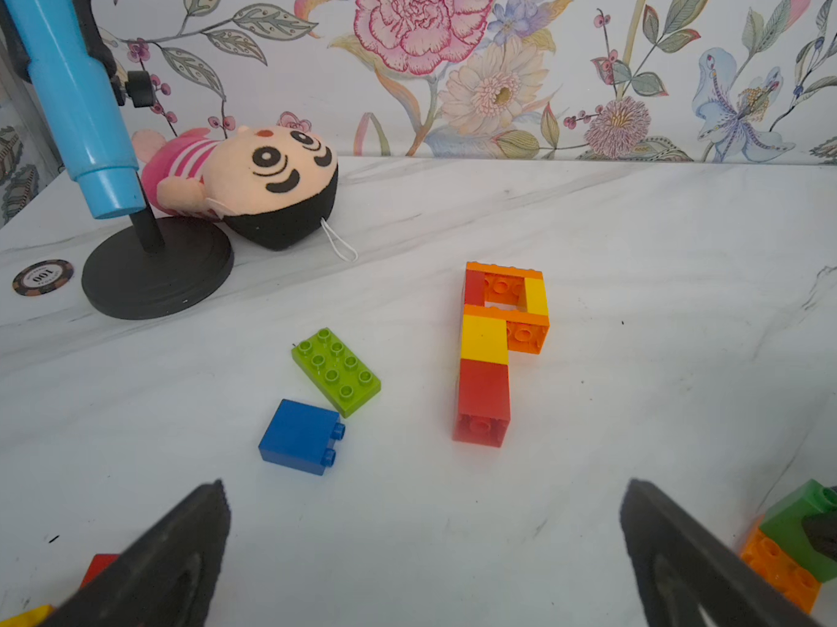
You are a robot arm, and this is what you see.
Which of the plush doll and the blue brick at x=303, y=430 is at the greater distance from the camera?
The plush doll.
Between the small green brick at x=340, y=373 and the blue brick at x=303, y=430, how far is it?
44 mm.
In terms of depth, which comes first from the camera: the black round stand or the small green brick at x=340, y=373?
The small green brick.
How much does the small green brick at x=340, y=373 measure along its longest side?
63 mm.
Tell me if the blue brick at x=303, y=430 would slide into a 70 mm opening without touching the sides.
Yes.
